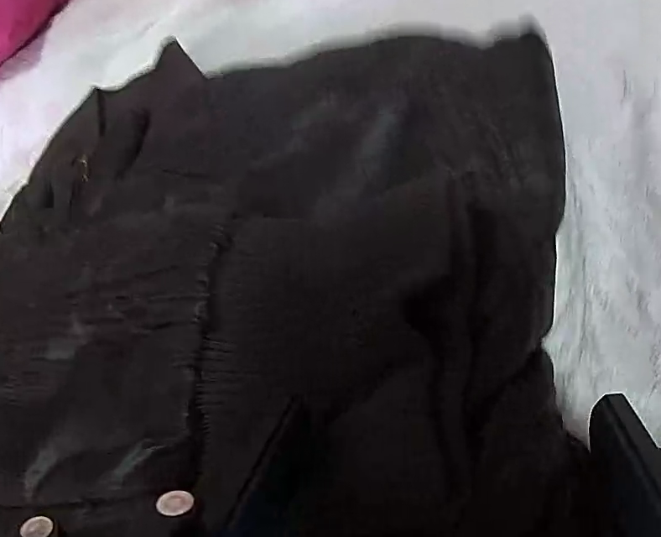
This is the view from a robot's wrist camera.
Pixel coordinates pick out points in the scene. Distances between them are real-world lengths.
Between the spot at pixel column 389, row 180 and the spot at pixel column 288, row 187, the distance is 4 centimeters.
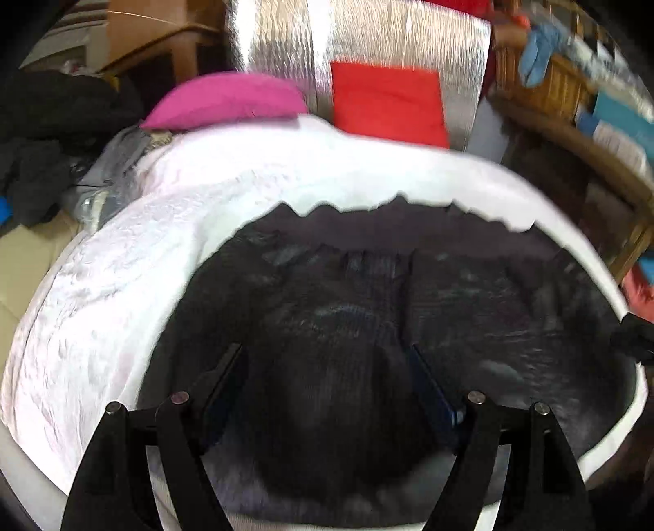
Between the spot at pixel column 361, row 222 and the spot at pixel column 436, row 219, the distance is 10 centimeters.
